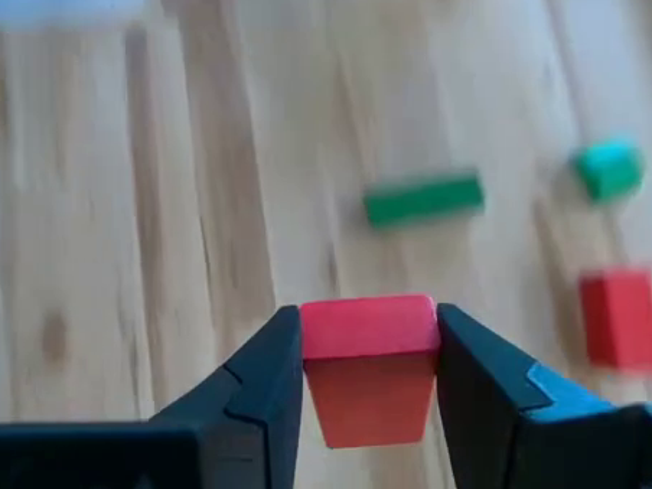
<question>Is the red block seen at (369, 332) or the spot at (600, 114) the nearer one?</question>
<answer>The red block seen at (369, 332)</answer>
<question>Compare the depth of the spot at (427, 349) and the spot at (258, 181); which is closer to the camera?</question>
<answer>The spot at (427, 349)</answer>
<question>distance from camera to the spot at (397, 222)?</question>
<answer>Roughly 30.7 cm</answer>
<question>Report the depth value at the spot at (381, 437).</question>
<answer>Roughly 13.4 cm</answer>
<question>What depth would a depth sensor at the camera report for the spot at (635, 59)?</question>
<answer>Roughly 33.0 cm</answer>
